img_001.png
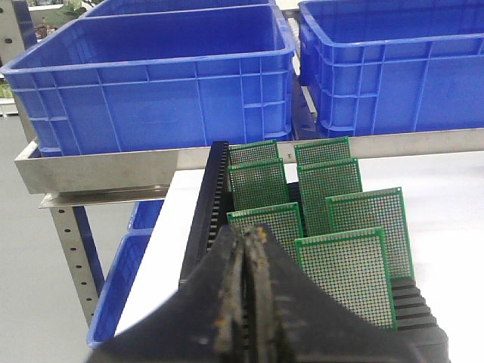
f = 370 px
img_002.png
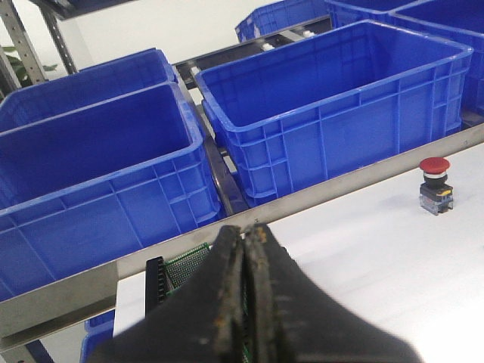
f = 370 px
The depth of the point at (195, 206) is 23.4 in.
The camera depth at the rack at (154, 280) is 16.9 in.
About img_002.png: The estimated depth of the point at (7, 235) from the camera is 20.5 in.
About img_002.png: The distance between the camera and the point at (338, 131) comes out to 23.8 in.
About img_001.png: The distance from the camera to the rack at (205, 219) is 11.8 in.
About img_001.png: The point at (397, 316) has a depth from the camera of 10.9 in.
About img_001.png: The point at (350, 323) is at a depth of 2.6 in.
